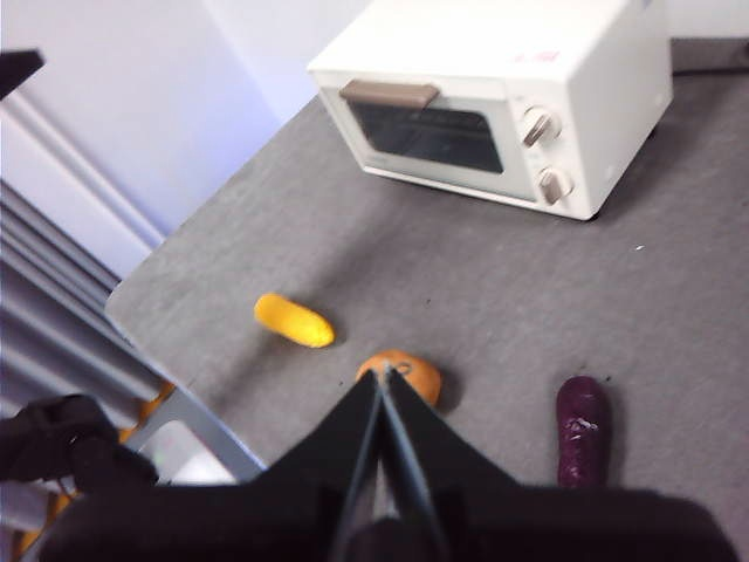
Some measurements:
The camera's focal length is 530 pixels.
If you stood behind the camera looking the way it points, which hand would be on the side of the eggplant @ (582, 425): left or right?
Right
If you had to nudge the eggplant @ (582, 425) into the gripper's reach, which direction, left or right, in the camera frame would you nudge it?
Left
Taking the top-left corner as the origin, which would have the maximum y pixel coordinate, the eggplant @ (582, 425) or the oven @ (496, 98)?
The eggplant
